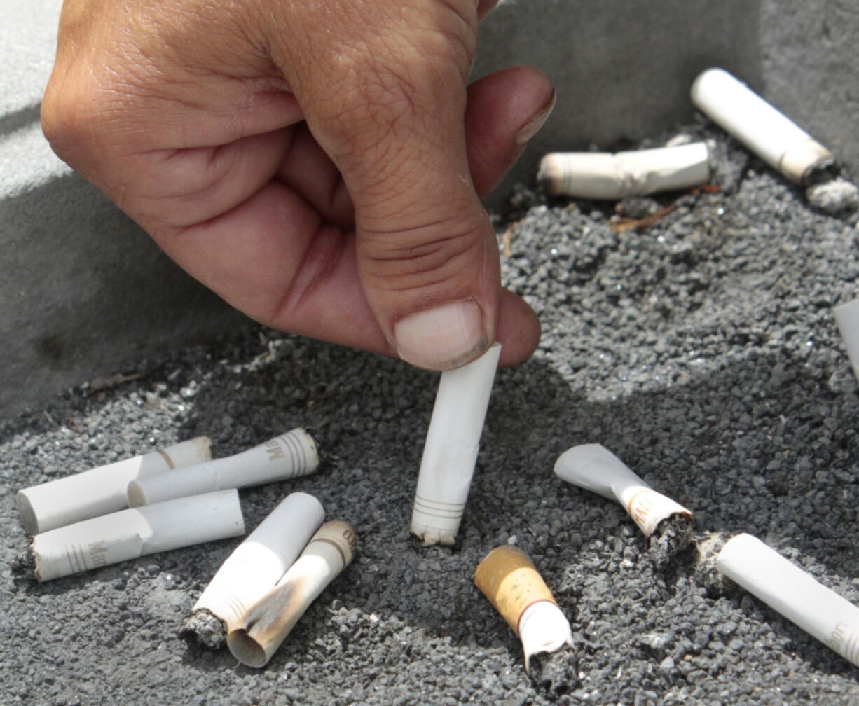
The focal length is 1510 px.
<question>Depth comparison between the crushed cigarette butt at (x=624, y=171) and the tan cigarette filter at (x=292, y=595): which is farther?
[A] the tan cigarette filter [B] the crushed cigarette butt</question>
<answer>B</answer>
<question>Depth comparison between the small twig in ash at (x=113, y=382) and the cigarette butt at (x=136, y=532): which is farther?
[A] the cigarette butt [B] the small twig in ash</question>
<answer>B</answer>
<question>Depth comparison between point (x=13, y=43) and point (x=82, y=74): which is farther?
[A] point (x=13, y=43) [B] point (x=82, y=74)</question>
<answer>A</answer>
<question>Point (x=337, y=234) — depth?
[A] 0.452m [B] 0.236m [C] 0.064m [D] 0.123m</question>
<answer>B</answer>
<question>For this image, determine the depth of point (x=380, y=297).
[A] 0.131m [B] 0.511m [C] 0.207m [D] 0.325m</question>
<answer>C</answer>
